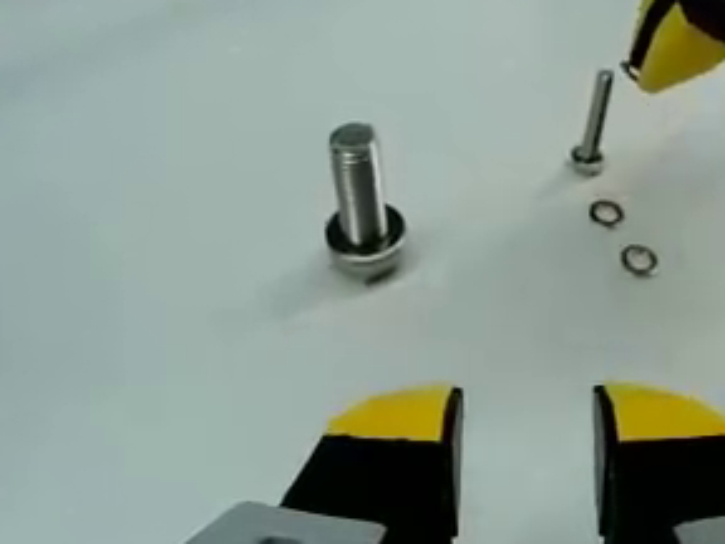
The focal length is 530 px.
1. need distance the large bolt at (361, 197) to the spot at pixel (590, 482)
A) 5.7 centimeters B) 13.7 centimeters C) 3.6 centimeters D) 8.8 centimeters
B) 13.7 centimeters
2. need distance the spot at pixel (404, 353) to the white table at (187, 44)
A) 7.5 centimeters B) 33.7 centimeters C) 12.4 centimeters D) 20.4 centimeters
B) 33.7 centimeters
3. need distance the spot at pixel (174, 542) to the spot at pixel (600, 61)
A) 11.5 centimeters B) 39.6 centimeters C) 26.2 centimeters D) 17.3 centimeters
B) 39.6 centimeters
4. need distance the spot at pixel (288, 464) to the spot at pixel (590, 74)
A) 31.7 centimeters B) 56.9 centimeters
A) 31.7 centimeters
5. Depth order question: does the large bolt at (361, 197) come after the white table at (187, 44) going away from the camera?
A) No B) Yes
A) No
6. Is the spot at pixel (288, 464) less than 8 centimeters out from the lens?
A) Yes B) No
B) No
